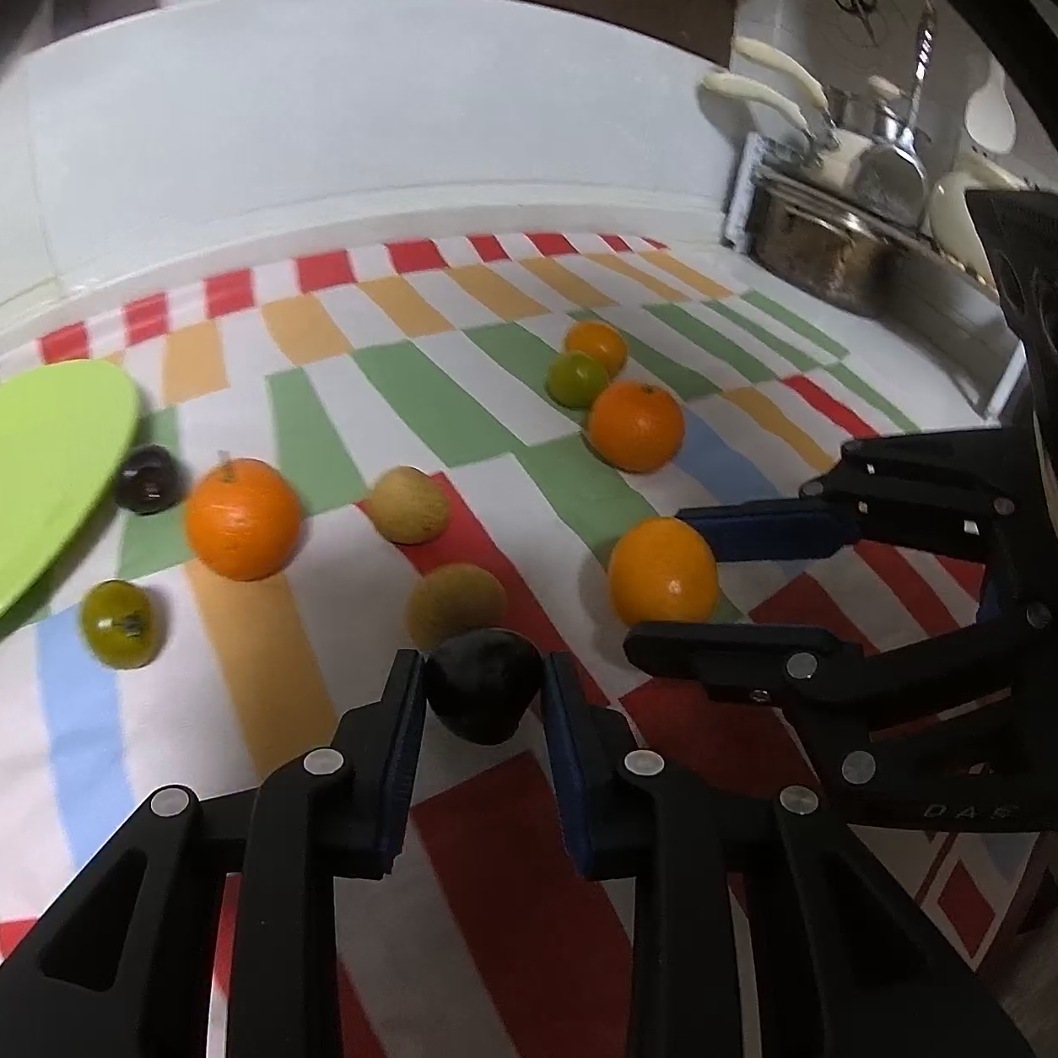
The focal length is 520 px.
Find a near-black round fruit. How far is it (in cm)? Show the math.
Location: (481, 678)
Opposite edges: (450, 729), (507, 630)
Size in pixels = √((507 - 450)² + (729 - 630)²) = 114 px
Real size ≈ 2.7 cm
Depth = focal length × real size / size in pixels = 520 × 2.7 / 114 = 12.3 cm
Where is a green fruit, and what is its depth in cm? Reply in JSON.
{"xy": [120, 625], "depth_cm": 12.3}
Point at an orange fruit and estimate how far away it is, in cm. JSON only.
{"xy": [664, 572], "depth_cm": 13.1}
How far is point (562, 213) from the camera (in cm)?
42.3
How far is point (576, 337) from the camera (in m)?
0.25
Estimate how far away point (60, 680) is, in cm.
12.7
